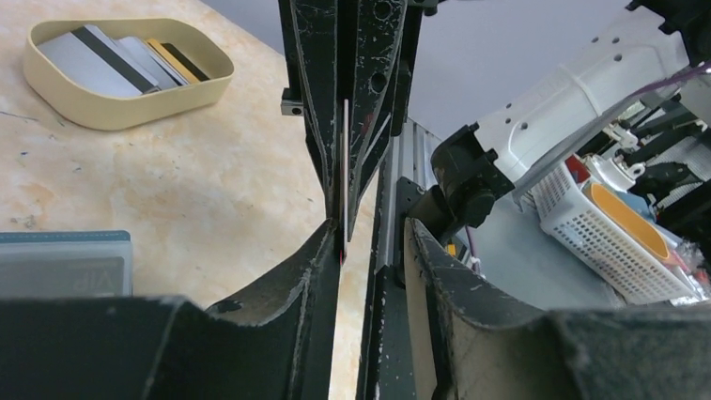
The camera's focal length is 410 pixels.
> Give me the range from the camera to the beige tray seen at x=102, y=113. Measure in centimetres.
The beige tray seen at x=102, y=113 sits about 33 centimetres away.
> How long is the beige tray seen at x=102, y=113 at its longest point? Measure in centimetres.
It's about 19 centimetres long.
